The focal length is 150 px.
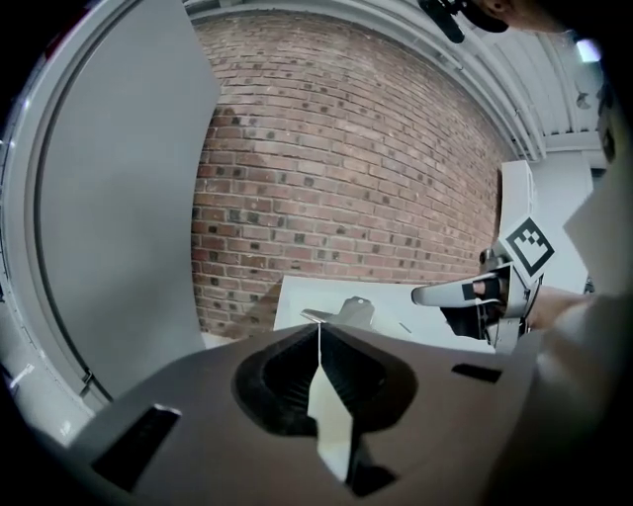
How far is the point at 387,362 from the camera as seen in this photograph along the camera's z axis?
0.053 m

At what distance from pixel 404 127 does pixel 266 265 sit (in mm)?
969

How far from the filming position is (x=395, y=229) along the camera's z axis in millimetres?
682

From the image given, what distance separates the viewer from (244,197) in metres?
0.544

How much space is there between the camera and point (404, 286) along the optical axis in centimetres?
71.9

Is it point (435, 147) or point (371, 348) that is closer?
point (371, 348)

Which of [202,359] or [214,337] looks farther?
[214,337]

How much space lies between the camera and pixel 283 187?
1.843ft

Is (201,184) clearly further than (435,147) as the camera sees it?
No

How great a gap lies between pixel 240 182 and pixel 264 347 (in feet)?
2.060

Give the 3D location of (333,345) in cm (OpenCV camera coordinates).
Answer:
(1.1, 6.0, 8.7)

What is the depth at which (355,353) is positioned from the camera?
2.70 inches

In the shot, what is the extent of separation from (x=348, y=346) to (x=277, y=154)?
0.659 m

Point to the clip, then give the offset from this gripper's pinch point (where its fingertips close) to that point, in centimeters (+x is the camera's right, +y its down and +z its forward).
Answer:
(346, 309), offset (4.6, 5.0, 14.6)

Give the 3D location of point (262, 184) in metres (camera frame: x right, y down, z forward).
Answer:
(-0.213, -0.270, 0.545)

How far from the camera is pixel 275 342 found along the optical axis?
0.074 metres

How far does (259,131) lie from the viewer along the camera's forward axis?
49.4cm

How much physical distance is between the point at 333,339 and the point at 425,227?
0.882m
